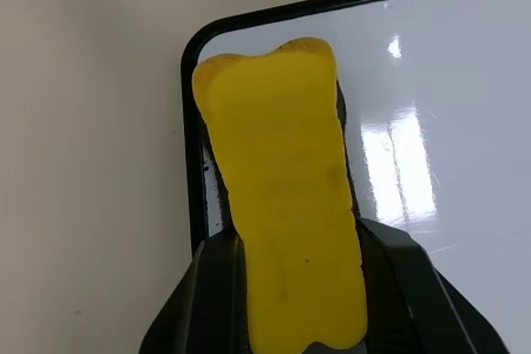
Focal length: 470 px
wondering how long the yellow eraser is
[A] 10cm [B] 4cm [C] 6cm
[C]
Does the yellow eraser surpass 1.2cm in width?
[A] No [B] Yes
[B]
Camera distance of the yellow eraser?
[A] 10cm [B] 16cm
[A]
